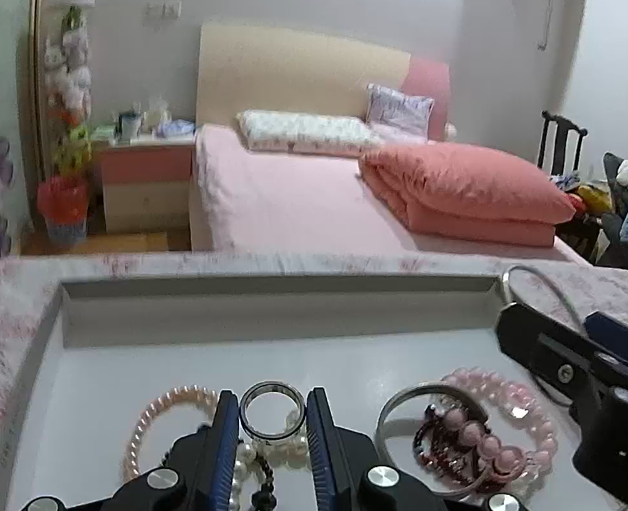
In terms of distance to the camera, which is greater: the grey tray located at (169, 304) or the nightstand located at (145, 173)?
The nightstand
Estimate how far the spot at (280, 113) lies from the spot at (280, 175) in the physical scene.
0.73 m
From this vantage point, how far off is the bed located at (305, 193)?
1.37 m
How far from the camera would you say the spot at (280, 113) is?
2.05 m
